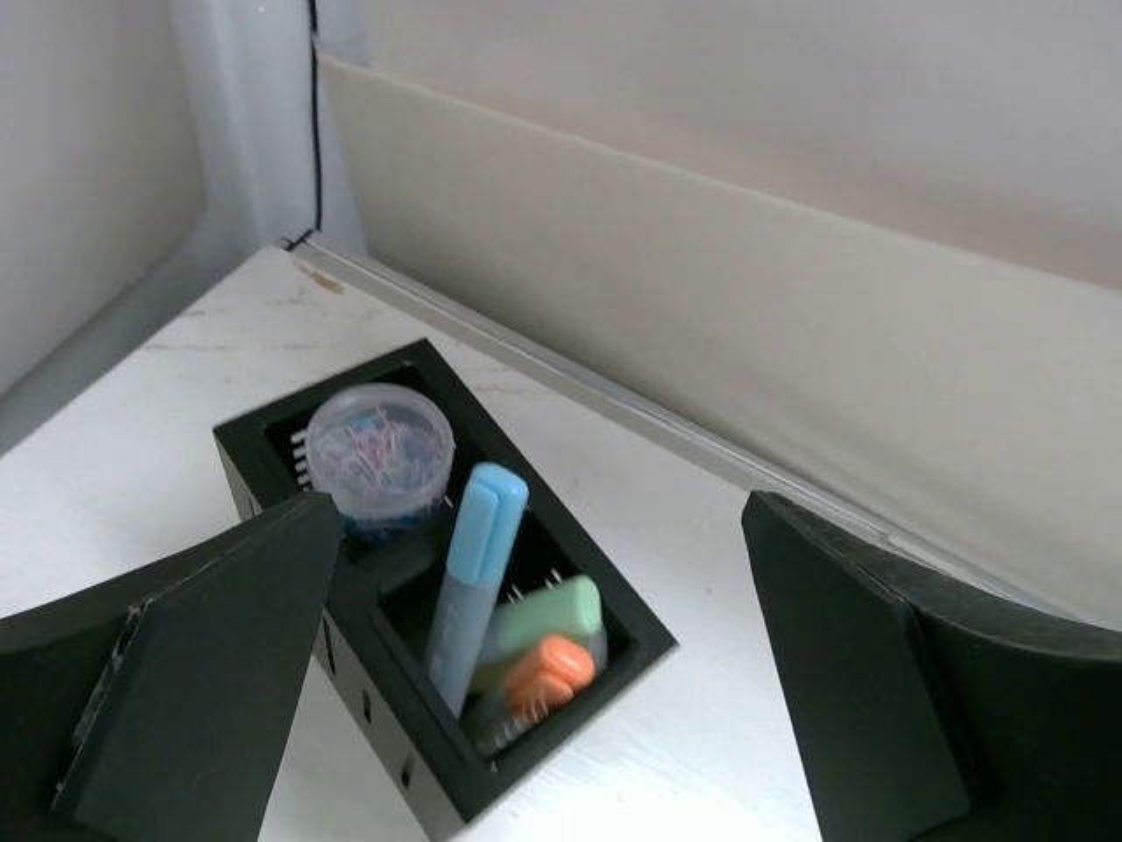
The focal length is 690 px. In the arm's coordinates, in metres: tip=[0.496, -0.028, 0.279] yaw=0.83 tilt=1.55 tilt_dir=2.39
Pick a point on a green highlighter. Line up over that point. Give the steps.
Green highlighter: pixel (563, 609)
Going straight down, the gripper lands at: (449, 705)
Gap right in the picture ≈ 0.039 m
Gap up in the picture ≈ 0.033 m
Picture right, in the arm's axes = (cos(yaw), sin(yaw)) = (cos(0.83), sin(0.83)) = (0.675, 0.738)
Picture up, in the arm's axes = (-sin(yaw), cos(yaw)) = (-0.738, 0.675)
Move = gap right × picture right + gap up × picture up = 0.039 × (0.675, 0.738) + 0.033 × (-0.738, 0.675) = (0.002, 0.051) m
New position = tip + move = (0.496, -0.028) + (0.002, 0.051) = (0.498, 0.023) m
Length of the move = √(0.002² + 0.051²) = 0.051 m
Lined up to begin with (within 0.02 m)? 0.051 ≥ 0.02, so no
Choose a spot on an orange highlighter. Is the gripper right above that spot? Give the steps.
Orange highlighter: pixel (554, 670)
Going straight down, the gripper lands at: (449, 705)
Gap right in the picture ≈ 0.036 m
Gap up in the picture ≈ 0.008 m
Picture right, in the arm's axes = (cos(yaw), sin(yaw)) = (cos(0.83), sin(0.83)) = (0.675, 0.738)
Picture up, in the arm's axes = (-sin(yaw), cos(yaw)) = (-0.738, 0.675)
Move = gap right × picture right + gap up × picture up = 0.036 × (0.675, 0.738) + 0.008 × (-0.738, 0.675) = (0.018, 0.032) m
New position = tip + move = (0.496, -0.028) + (0.018, 0.032) = (0.514, 0.004) m
Length of the move = √(0.018² + 0.032²) = 0.037 m
Lined up (within 0.02 m)? 0.037 ≥ 0.02, so no
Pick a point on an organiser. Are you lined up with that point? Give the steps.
Organiser: pixel (388, 583)
Going straight down, the gripper lands at: (449, 705)
Gap right in the picture ≈ -0.031 m
Gap up in the picture ≈ 0.038 m
Picture right, in the arm's axes = (cos(yaw), sin(yaw)) = (cos(0.83), sin(0.83)) = (0.675, 0.738)
Picture up, in the arm's axes = (-sin(yaw), cos(yaw)) = (-0.738, 0.675)
Move = gap right × picture right + gap up × picture up = -0.031 × (0.675, 0.738) + 0.038 × (-0.738, 0.675) = (-0.049, 0.003) m
New position = tip + move = (0.496, -0.028) + (-0.049, 0.003) = (0.447, -0.025) m
Length of the move = √((-0.049)² + 0.003²) = 0.049 m
Lined up (within 0.02 m)? 0.049 ≥ 0.02, so no
